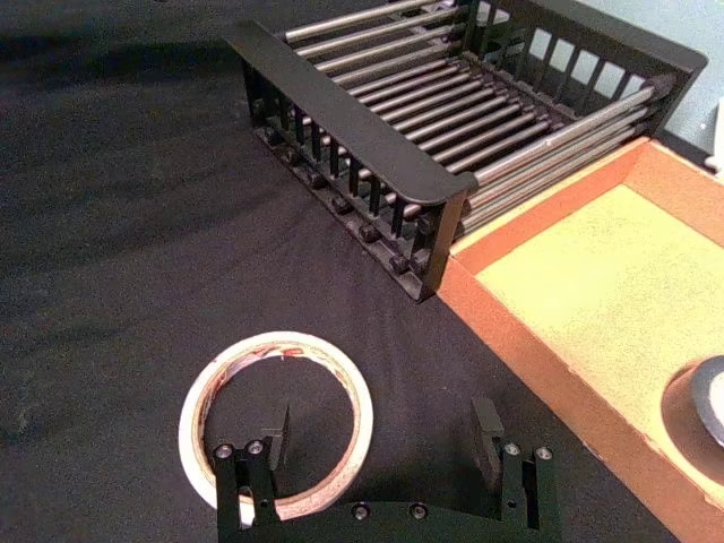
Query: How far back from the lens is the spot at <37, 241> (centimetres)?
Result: 29.3 centimetres.
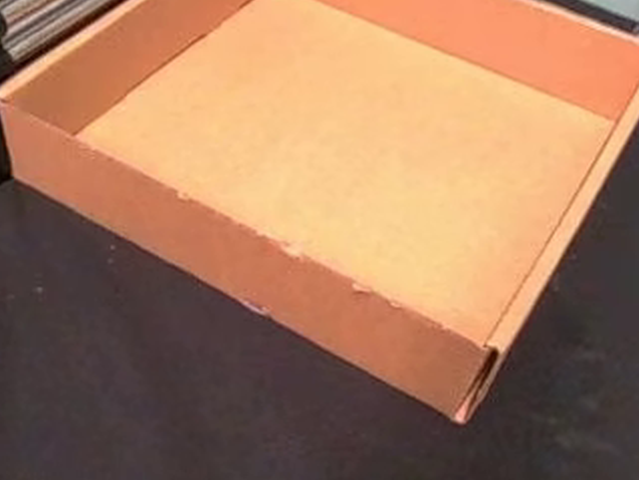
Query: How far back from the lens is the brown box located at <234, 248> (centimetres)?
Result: 26.6 centimetres.
